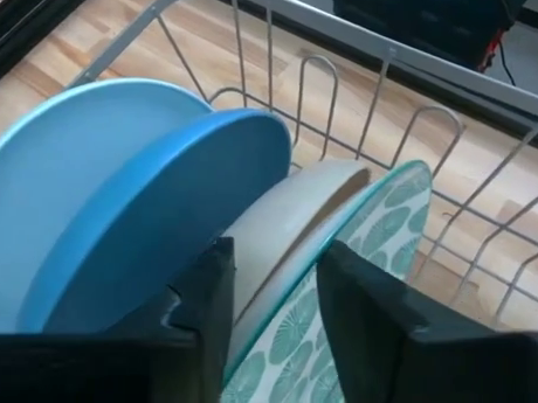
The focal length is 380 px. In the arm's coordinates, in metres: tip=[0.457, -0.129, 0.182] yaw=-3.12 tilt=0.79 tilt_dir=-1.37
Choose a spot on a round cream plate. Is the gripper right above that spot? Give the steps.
Round cream plate: at (282, 235)
Spot straight below the gripper: (291, 257)
Offset right in the picture ≈ -0.001 m
Offset up in the picture ≈ 0.003 m
Picture right, in the arm's axes = (cos(yaw), sin(yaw)) = (cos(-3.12), sin(-3.12)) = (-1.000, -0.022)
Picture up, in the arm's axes = (-sin(yaw), cos(yaw)) = (0.022, -1.000)
Move = offset right * picture right + offset up * picture up = -0.001 * (-1.000, -0.022) + 0.003 * (0.022, -1.000) = (0.001, -0.003) m
New position = tip + move = (0.457, -0.129) + (0.001, -0.003) = (0.458, -0.132) m
Length of the move = sqrt(0.001^2 + (-0.003)^2) = 0.003 m
Lined up (within 0.02 m)? 0.003 < 0.02, so yes
